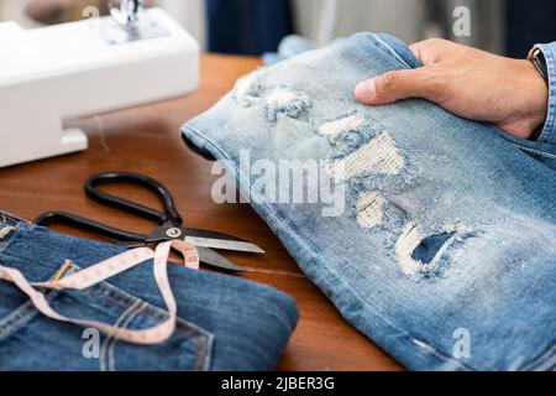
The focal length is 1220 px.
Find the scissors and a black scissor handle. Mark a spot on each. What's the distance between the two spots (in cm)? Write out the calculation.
Scissors: pixel (158, 217), depth ≈ 99.4 cm
Black scissor handle: pixel (89, 227), depth ≈ 97.9 cm
Offset across the image ≈ 5.5 cm
Depth offset = 99.4 - 97.9 = 1.5 cm
Distance = √(offset across the image² + depth offset²) = √(5.5² + 1.5²) = 5.7 cm
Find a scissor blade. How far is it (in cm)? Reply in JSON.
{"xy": [220, 241], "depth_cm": 96.2}
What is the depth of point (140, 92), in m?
1.085
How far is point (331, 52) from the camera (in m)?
1.023
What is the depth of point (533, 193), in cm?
95.7
